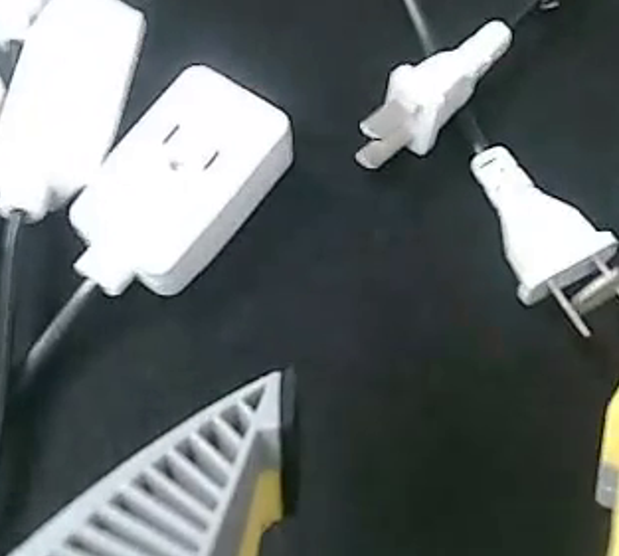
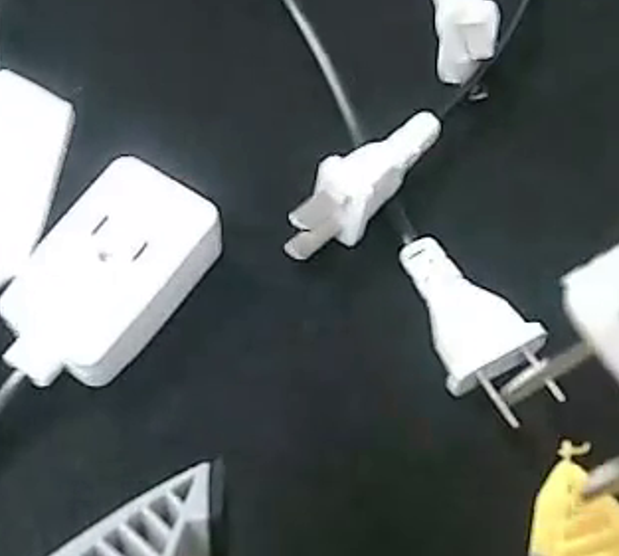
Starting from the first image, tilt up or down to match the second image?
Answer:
up
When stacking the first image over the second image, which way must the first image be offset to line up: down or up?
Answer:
down
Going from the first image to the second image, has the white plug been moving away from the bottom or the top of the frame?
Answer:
the top
